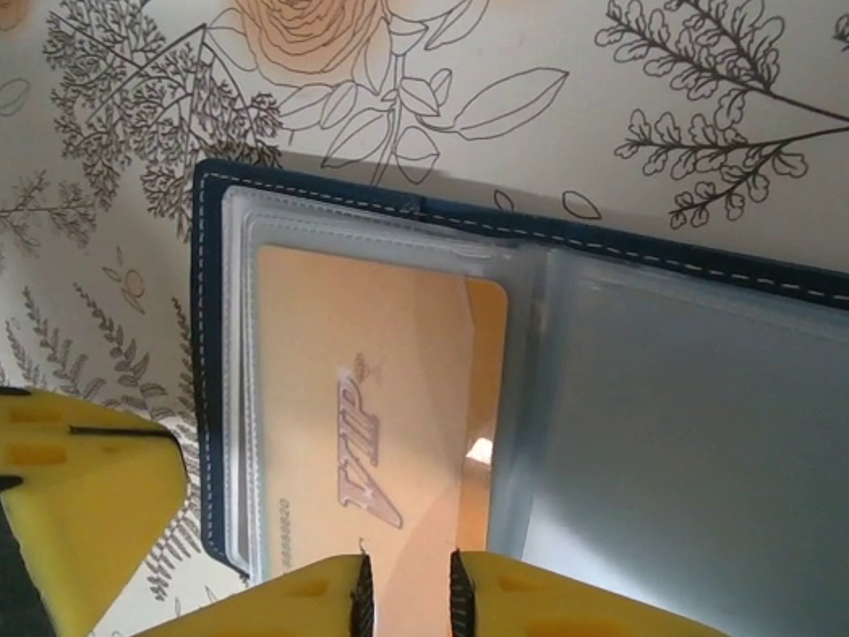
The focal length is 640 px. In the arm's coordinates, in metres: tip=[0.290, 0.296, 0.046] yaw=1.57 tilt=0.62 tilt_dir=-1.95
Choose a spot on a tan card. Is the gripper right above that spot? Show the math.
Tan card: at (376, 355)
Spot straight below the gripper: (482, 517)
Gap right in the picture ≈ -0.021 m
Gap up in the picture ≈ 0.027 m
Picture right, in the arm's axes = (cos(yaw), sin(yaw)) = (cos(1.57), sin(1.57)) = (0.001, 1.000)
Picture up, in the arm's axes = (-sin(yaw), cos(yaw)) = (-1.000, 0.001)
Move = gap right · picture right + gap up · picture up = -0.021 · (0.001, 1.000) + 0.027 · (-1.000, 0.001) = (-0.027, -0.021) m
New position = tip + move = (0.290, 0.296) + (-0.027, -0.021) = (0.263, 0.275) m
Distance to move = √((-0.027)² + (-0.021)²) = 0.034 m
Lined up (within 0.02 m)? 0.034 ≥ 0.02, so no
